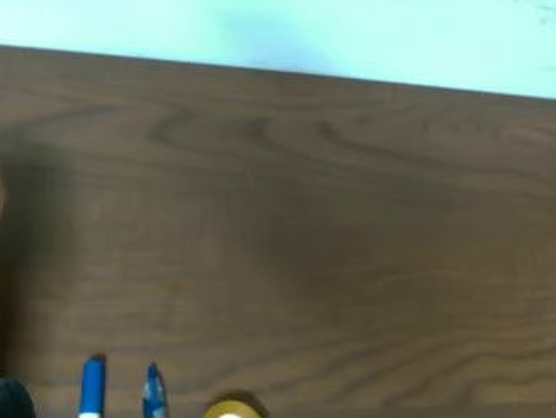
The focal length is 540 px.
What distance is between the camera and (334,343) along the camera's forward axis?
46.1 cm

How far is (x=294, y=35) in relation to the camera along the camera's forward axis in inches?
21.87

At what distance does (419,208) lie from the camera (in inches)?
21.33

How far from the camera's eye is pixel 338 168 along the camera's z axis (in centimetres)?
54.9

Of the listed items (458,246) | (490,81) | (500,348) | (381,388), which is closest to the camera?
(381,388)

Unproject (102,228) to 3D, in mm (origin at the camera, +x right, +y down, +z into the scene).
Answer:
(-152, 17, 476)

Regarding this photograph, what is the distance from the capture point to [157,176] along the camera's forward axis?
0.510 metres

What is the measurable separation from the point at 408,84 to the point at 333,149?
0.138 m

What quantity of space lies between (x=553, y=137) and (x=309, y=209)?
1.045ft

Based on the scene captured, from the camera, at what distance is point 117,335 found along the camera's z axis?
43.5cm

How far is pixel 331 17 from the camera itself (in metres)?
0.535

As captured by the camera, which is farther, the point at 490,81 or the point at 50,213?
the point at 490,81

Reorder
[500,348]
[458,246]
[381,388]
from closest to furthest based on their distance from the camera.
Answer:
[381,388] < [500,348] < [458,246]

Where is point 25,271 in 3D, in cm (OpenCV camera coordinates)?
(-20.6, 5.1, 44.6)

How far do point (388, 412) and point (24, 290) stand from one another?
12.32 inches

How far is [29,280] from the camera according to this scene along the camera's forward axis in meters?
0.444

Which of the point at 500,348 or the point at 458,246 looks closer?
the point at 500,348

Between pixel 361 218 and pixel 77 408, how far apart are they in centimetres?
29.6

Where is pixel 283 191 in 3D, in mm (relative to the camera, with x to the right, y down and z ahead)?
(5, -17, 525)

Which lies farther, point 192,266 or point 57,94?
point 57,94

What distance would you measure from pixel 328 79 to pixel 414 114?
0.104 metres

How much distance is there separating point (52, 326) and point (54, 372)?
0.118 feet

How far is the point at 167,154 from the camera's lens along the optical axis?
0.522m
